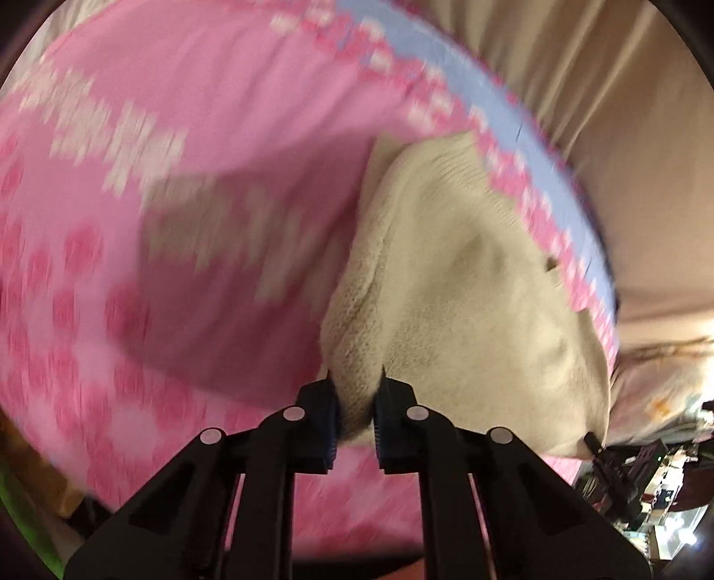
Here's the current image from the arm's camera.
Q: camera to the pink patterned blanket located at (201,112) distance pls
In meters, please. Round it.
A: 0.15
Q: The spot at (531,149) is less than 0.2 m from camera, true? Answer yes or no.
A: No
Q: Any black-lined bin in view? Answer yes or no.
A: No
Q: How far does the cream knit garment located at (469,290) sit from the spot at (409,303), in meters? Round it.
A: 0.06
